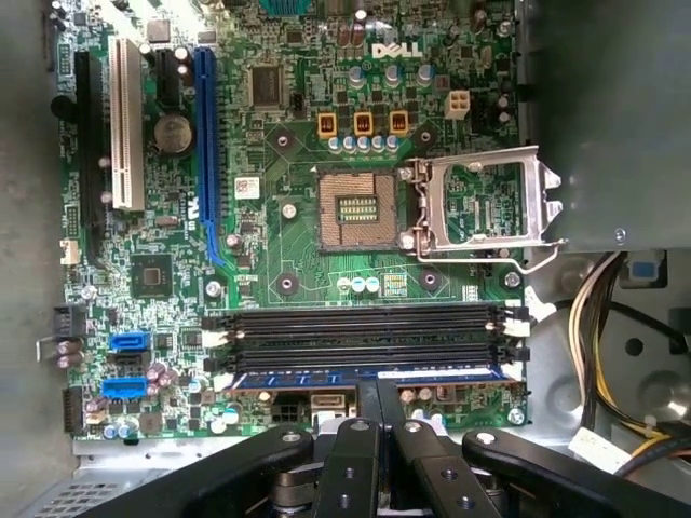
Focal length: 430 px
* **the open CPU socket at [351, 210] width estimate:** 1.6 inches
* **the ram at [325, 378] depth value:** 8.2 inches
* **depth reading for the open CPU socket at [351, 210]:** 8.8 inches
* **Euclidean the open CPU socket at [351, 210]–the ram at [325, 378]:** 3.4 inches
